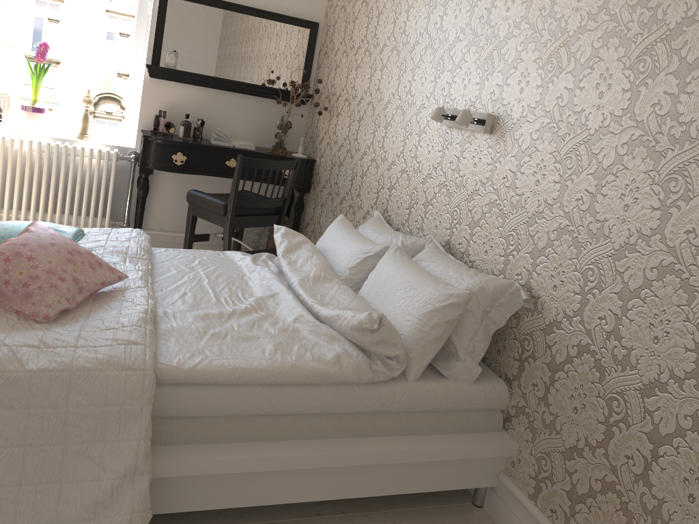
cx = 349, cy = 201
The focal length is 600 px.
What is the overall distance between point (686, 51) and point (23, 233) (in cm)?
189

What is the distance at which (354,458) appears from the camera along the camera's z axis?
1.66 metres

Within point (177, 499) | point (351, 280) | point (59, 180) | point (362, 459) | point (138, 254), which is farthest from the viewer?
point (59, 180)

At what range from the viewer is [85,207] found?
376cm

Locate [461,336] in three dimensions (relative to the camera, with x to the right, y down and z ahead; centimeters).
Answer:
(35, 43, 190)

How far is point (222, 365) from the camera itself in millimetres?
1590

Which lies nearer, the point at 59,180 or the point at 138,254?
the point at 138,254

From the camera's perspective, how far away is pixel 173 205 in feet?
13.4

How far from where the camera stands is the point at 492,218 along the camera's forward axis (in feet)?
6.97

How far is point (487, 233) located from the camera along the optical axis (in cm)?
214

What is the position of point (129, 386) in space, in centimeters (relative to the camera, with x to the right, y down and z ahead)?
(-52, 44, 142)

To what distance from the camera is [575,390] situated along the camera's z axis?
168 centimetres

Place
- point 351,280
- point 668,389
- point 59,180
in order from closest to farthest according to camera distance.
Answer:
1. point 668,389
2. point 351,280
3. point 59,180

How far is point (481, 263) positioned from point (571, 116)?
620 mm

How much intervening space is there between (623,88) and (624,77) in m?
0.03

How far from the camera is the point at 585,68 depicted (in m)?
1.78

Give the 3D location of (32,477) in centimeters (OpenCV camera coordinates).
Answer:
(-70, 61, 133)

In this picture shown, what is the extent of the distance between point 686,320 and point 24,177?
11.6 feet

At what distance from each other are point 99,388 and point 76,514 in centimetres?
27

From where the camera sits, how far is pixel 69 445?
4.48ft

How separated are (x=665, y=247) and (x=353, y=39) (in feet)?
8.29

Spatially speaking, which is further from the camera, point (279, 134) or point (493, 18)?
point (279, 134)

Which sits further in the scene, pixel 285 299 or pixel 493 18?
pixel 493 18
